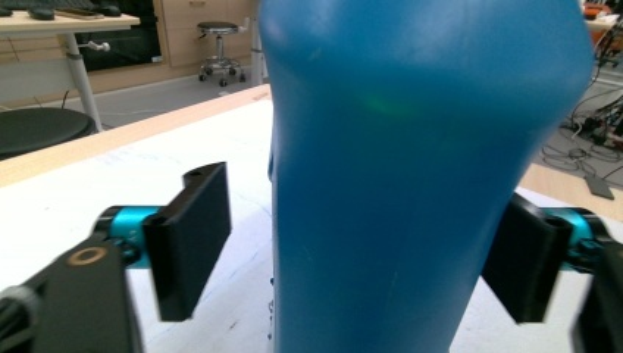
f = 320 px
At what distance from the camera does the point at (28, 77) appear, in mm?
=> ~1354mm
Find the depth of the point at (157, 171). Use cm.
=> ~28.9cm
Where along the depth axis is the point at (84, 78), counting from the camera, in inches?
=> ~55.7in
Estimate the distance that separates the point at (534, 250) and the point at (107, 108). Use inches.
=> ~94.3in
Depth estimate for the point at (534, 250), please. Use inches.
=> ~2.8in
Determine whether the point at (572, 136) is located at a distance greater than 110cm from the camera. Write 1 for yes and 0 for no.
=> 1
